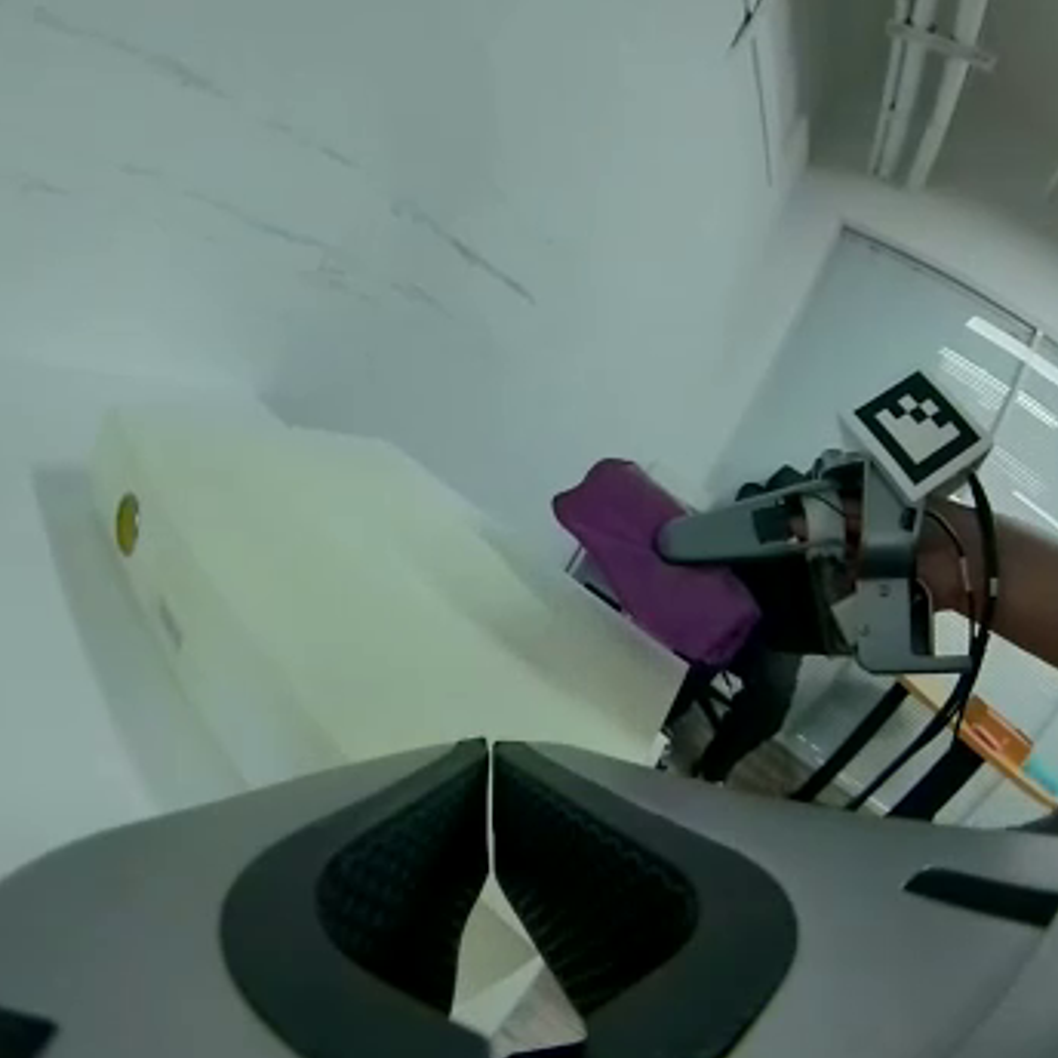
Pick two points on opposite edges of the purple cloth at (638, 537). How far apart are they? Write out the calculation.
Real span ≈ 14.8 cm
Opposite edges: (590, 471), (728, 660)
Span in the image = sqrt((728 - 590)^2 + (660 - 471)^2) = 234 px
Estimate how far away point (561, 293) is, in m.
0.979
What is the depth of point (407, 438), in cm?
85.9
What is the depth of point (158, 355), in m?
0.442
